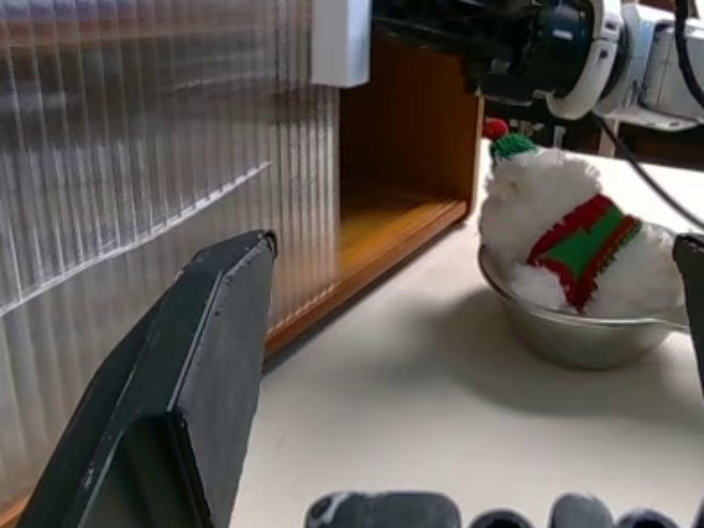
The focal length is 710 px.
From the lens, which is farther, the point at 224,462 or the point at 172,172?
the point at 172,172

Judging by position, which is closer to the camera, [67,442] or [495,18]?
[67,442]

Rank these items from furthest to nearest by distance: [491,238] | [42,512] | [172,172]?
[491,238]
[172,172]
[42,512]

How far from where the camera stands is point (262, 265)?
10.5 cm

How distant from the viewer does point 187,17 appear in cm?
25.2

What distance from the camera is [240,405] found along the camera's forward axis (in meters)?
0.091

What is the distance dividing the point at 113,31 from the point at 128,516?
7.67 inches

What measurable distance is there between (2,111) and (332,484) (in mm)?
165

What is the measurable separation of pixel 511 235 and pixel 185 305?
29.7 cm

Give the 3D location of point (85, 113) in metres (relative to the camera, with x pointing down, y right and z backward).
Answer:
(-0.047, -0.083, -0.228)

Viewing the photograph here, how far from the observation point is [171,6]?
0.245m

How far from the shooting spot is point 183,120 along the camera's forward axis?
262mm

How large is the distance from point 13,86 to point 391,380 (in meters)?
0.202

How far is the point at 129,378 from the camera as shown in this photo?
0.244ft

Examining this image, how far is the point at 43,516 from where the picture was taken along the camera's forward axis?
2.57 inches

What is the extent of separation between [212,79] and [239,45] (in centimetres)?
1.9

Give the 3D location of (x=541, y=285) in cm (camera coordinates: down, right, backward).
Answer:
(1.0, 9.3, -34.0)

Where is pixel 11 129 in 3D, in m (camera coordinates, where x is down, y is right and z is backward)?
(-0.039, -0.096, -0.209)

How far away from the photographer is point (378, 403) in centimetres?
31.9

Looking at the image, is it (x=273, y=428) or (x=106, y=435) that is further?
(x=273, y=428)

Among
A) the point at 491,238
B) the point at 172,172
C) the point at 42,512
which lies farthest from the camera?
the point at 491,238

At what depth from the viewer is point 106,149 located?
0.781 feet
